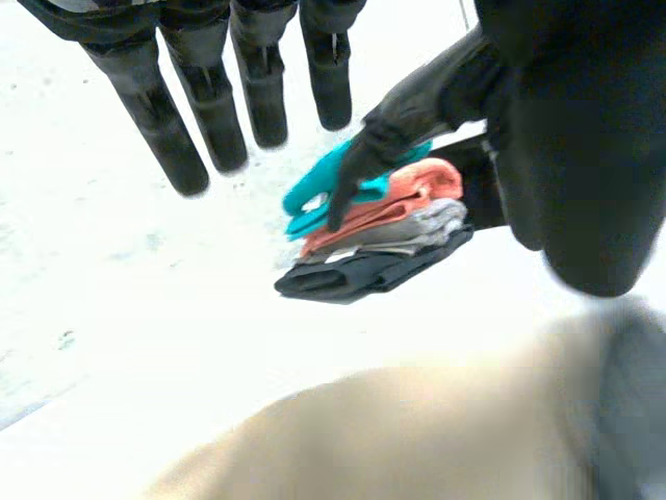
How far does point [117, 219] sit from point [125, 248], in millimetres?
50 millimetres

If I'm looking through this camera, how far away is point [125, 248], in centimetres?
68.3 centimetres

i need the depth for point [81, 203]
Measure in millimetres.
638 millimetres

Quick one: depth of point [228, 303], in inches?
31.6 inches

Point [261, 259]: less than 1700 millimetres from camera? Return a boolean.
true

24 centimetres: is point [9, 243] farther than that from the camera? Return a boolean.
true

